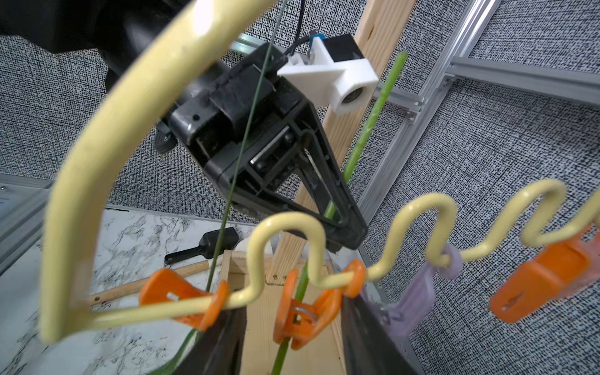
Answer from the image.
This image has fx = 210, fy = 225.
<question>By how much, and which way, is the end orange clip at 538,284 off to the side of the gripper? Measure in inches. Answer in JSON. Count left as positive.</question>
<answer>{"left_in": -4.8}</answer>
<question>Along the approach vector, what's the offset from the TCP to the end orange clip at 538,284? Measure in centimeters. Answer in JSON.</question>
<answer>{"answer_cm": 1.0}</answer>
